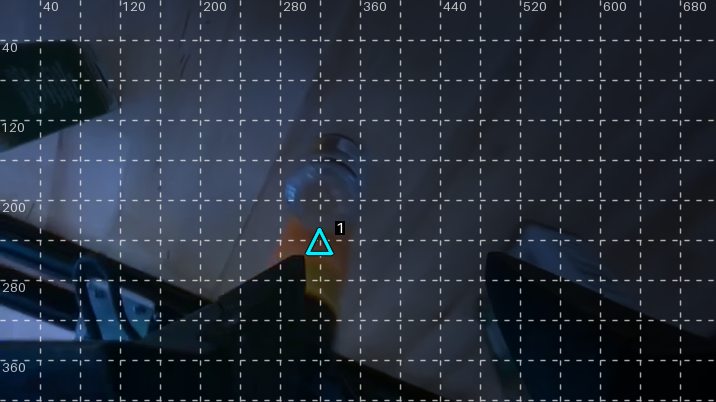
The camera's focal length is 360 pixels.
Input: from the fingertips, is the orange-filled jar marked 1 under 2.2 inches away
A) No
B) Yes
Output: A) No
